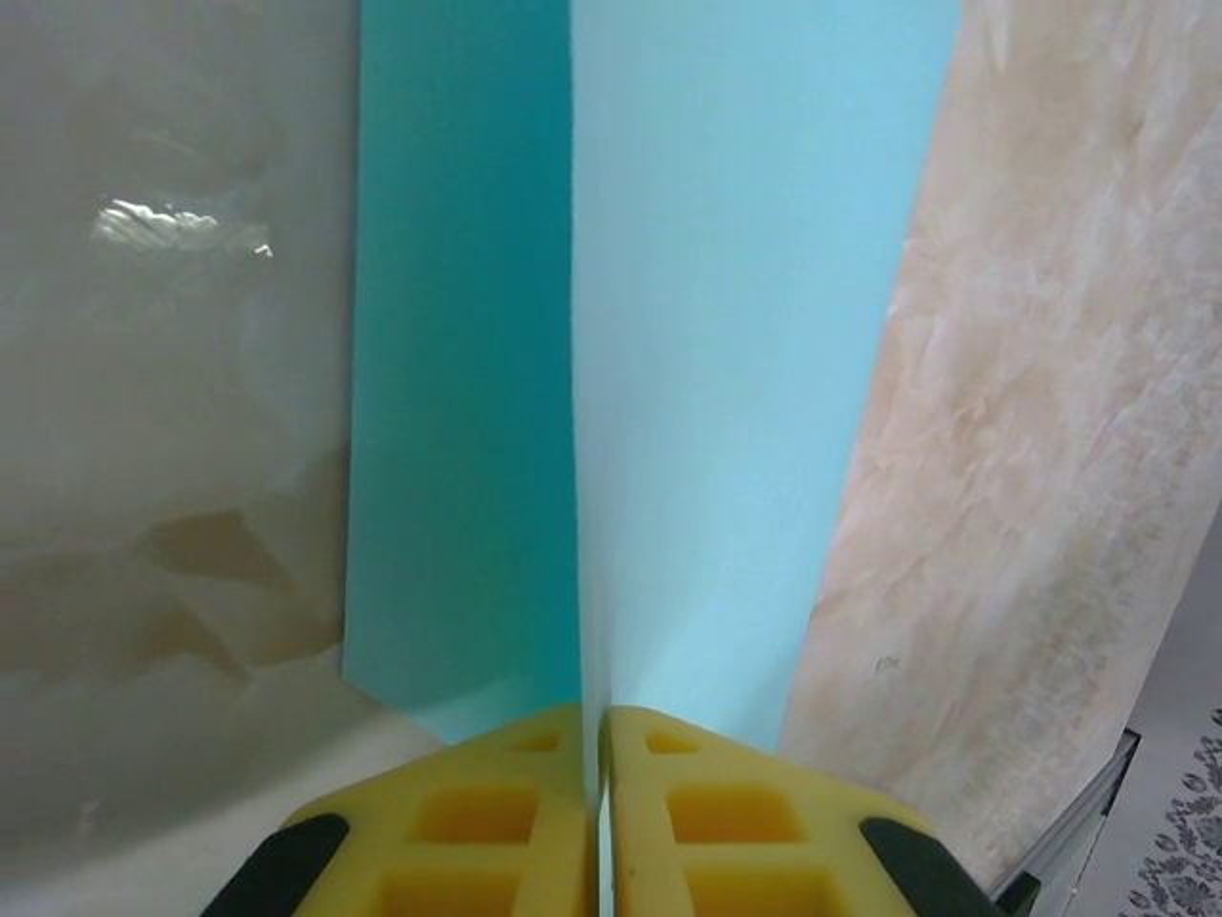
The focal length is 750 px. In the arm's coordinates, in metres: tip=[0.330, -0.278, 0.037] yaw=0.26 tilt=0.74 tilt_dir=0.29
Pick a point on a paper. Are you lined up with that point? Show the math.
Paper: at (745, 325)
Going straight down, the gripper lands at: (507, 659)
Gap right in the picture ≈ 0.047 m
Gap up in the picture ≈ 0.041 m
Picture right, in the arm's axes = (cos(yaw), sin(yaw)) = (cos(0.26), sin(0.26)) = (0.966, 0.257)
Picture up, in the arm's axes = (-sin(yaw), cos(yaw)) = (-0.257, 0.966)
Move = gap right · picture right + gap up · picture up = 0.047 · (0.966, 0.257) + 0.041 · (-0.257, 0.966) = (0.035, 0.052) m
Goal = tip + move = (0.330, -0.278) + (0.035, 0.052) = (0.365, -0.226) m
Length of the move = √(0.035² + 0.052²) = 0.063 m
Lined up (within 0.02 m)? 0.063 ≥ 0.02, so no
